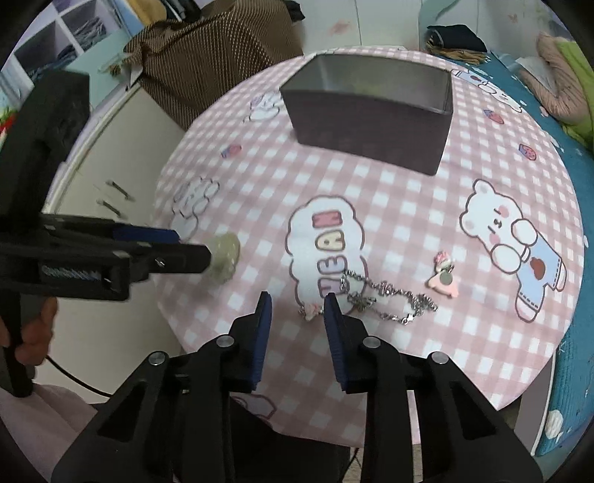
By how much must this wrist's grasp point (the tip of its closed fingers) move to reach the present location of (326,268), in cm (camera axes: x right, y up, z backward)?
(2.1, 1.7, -3.3)

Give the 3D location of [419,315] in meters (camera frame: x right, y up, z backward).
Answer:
(0.082, -0.049, -0.131)

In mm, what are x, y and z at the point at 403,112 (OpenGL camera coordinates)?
(76, 91, -131)

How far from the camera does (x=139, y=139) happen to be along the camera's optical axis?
2.030 ft

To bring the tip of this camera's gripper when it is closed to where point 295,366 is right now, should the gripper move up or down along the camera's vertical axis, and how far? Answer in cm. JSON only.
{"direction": "down", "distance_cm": 4.7}

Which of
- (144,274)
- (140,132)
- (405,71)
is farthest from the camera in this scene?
(140,132)

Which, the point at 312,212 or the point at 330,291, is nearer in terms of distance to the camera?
the point at 330,291

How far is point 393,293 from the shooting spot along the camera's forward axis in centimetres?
14.1

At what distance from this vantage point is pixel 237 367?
0.07m

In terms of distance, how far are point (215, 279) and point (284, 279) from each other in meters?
0.06

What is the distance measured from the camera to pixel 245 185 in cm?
21.6

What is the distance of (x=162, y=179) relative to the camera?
268 mm

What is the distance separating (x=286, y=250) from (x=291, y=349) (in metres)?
0.07

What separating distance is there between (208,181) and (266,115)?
11.6cm

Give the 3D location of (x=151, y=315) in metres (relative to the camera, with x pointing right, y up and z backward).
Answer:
(-0.517, -0.265, -0.671)

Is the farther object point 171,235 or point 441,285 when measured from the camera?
point 171,235

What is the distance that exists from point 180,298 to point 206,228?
0.232 ft

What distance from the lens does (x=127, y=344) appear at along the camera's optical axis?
54.4cm

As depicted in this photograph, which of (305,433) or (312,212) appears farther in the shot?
(312,212)

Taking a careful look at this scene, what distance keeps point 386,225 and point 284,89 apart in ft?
0.46

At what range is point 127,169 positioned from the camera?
0.59 metres

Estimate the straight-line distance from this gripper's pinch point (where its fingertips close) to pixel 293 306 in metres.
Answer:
0.03

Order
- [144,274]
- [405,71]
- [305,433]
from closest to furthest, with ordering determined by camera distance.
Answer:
[144,274] → [305,433] → [405,71]

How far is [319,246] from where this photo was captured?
0.17 m

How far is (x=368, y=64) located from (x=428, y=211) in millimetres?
163

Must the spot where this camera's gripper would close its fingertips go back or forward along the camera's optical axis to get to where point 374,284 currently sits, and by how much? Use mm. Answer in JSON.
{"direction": "forward", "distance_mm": 19}

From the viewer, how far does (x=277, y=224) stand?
0.615 ft
